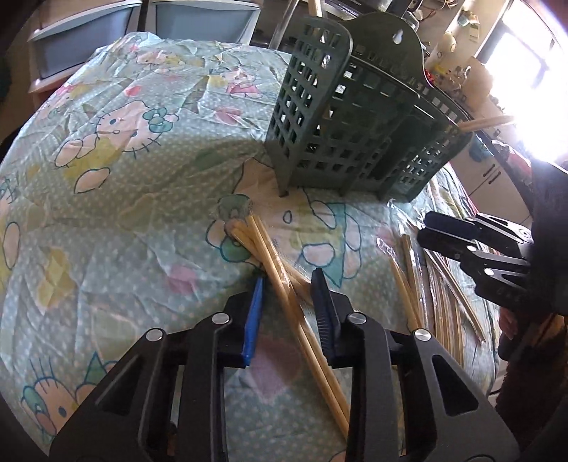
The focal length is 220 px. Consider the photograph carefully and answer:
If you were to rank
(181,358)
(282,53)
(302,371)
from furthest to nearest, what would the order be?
(282,53), (302,371), (181,358)

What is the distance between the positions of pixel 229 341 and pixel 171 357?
2.4 centimetres

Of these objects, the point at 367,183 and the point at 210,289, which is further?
the point at 367,183

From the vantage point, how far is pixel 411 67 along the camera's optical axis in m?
0.146

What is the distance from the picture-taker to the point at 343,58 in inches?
3.14

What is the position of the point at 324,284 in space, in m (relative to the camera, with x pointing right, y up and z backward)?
(0.020, -0.028, -0.102)

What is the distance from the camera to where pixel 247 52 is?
359mm

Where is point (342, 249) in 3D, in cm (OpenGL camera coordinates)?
(4.2, -1.6, -15.1)

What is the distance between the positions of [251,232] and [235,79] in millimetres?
248

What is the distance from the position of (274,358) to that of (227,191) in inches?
4.27

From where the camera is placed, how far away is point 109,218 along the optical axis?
104 millimetres

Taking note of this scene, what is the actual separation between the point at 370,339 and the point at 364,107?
0.121 m

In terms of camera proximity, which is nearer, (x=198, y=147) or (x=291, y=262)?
(x=291, y=262)

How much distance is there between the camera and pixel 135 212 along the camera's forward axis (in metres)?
0.113

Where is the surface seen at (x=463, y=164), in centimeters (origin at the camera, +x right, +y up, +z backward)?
(121.3, 42.1, -105.2)

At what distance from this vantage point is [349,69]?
8.7 cm

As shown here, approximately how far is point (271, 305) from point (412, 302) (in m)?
0.106

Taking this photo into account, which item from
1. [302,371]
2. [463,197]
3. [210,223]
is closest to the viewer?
[302,371]

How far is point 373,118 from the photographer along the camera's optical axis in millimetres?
119

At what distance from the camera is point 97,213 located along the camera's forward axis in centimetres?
10.2

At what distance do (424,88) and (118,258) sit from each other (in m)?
0.309

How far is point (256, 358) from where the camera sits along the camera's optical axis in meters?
0.096

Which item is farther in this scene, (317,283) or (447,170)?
(447,170)
